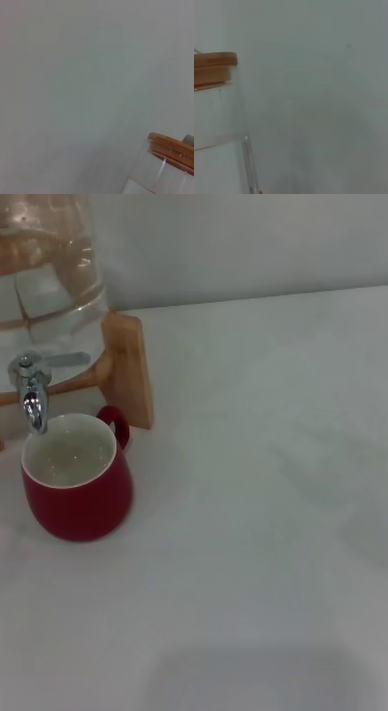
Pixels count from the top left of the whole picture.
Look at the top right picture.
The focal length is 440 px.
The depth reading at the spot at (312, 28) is 55.8 cm.
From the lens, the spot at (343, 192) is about 56.1 cm away.
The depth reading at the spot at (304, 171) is 60.1 cm.
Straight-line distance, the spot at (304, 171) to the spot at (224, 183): 16.3 cm.
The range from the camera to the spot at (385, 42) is 49.3 cm.
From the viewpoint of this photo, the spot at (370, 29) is 50.3 cm away.
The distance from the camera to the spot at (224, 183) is 46.4 cm.
